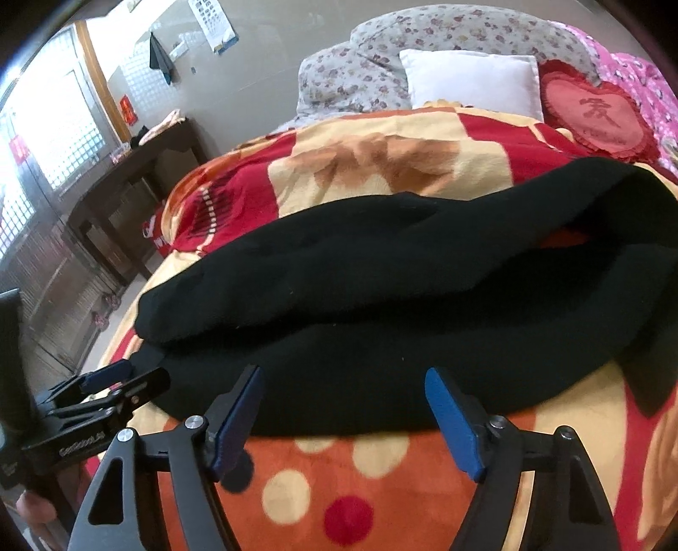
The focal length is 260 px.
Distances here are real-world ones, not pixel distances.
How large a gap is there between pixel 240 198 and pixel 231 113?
132.0cm

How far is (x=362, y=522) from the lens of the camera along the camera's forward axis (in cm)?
10.0

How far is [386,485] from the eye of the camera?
111 mm

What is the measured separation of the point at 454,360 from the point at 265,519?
147mm

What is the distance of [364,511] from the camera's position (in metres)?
0.104

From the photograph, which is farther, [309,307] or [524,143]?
[524,143]

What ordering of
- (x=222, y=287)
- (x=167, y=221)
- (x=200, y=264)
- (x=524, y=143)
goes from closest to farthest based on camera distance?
(x=222, y=287)
(x=200, y=264)
(x=524, y=143)
(x=167, y=221)

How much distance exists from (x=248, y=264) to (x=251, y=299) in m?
0.030

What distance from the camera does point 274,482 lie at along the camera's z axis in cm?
12.5

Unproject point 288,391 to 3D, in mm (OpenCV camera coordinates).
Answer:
(-30, 54, 145)

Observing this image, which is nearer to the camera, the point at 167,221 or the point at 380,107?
the point at 167,221

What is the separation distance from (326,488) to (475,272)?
0.484ft

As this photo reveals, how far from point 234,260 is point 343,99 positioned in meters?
0.800

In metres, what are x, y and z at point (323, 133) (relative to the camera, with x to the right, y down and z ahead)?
(-0.025, -0.253, 0.339)

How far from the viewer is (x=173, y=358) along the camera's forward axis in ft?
0.639

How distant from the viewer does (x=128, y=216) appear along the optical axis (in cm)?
153.5

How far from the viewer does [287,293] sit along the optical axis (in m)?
0.166

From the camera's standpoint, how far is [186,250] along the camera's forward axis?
0.334 m

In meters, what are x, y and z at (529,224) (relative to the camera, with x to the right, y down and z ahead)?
(0.108, -0.043, 0.116)

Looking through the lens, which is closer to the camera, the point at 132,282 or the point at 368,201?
the point at 368,201

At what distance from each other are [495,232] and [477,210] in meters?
0.020

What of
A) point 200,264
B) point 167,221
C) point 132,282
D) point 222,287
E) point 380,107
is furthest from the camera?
point 132,282

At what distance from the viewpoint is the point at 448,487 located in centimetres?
10.1
